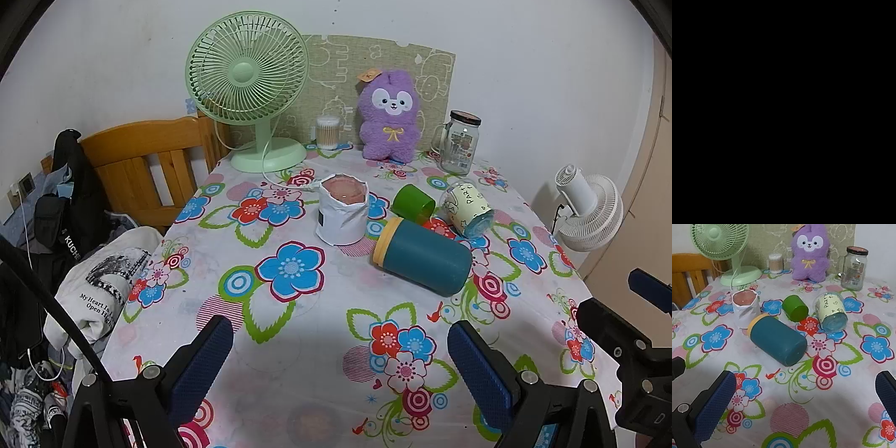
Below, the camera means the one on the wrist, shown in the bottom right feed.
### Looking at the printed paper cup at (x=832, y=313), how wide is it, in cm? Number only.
6.3

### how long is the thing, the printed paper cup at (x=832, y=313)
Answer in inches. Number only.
3.6

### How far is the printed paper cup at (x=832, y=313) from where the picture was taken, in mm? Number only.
332

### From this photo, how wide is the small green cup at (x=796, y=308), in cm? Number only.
5.0

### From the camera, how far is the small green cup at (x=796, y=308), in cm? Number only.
37.4

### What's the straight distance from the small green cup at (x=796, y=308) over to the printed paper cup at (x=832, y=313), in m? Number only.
0.088

